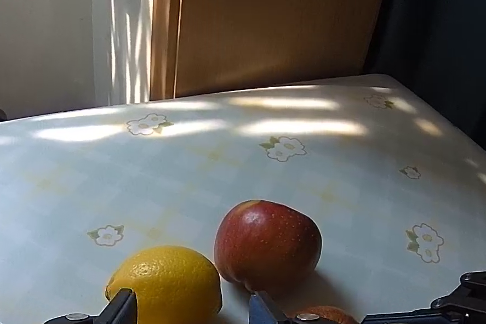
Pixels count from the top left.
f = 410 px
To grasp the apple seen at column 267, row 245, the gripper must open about 6.7 cm.
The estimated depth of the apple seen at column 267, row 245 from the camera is 24.2 cm.
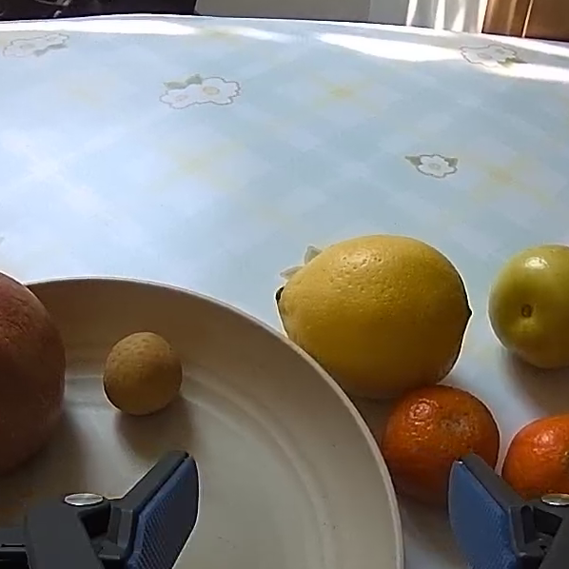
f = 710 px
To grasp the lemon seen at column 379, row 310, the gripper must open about 5.9 cm.
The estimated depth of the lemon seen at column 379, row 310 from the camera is 22.6 cm.
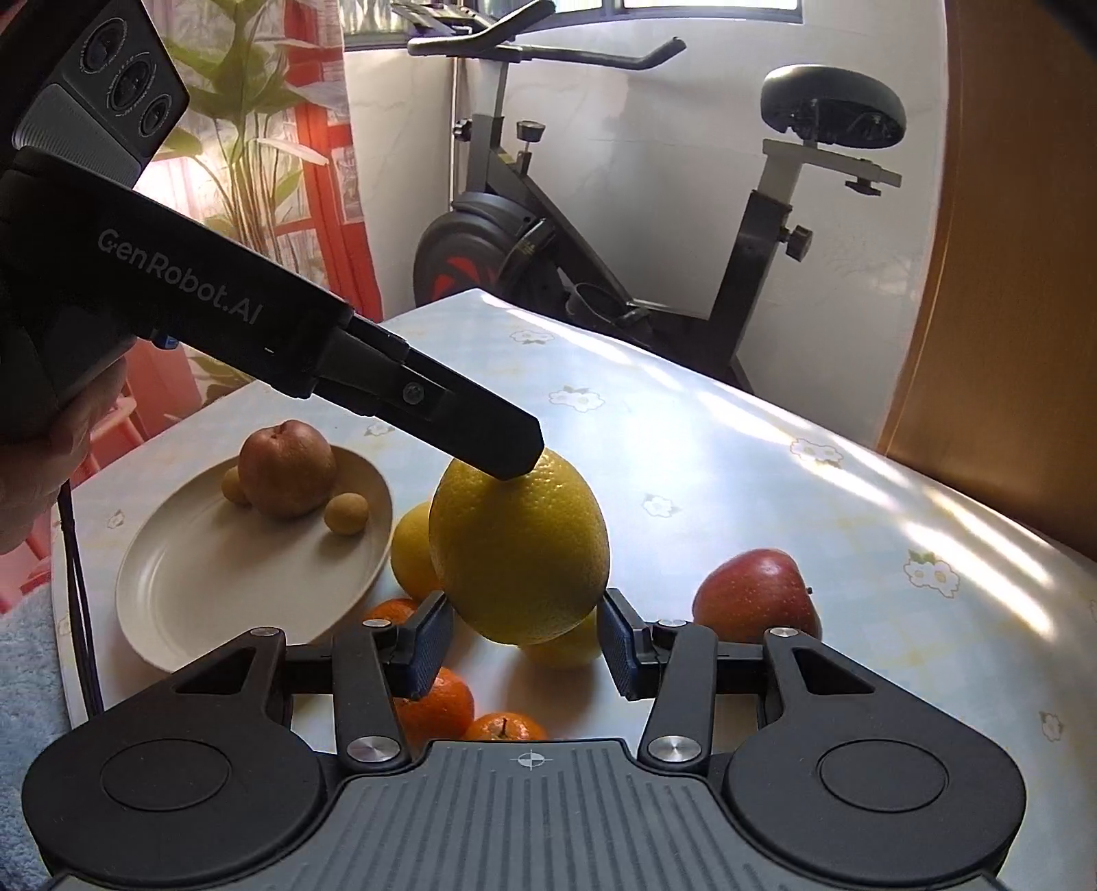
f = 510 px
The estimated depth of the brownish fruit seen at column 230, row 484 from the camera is 32.2 cm.
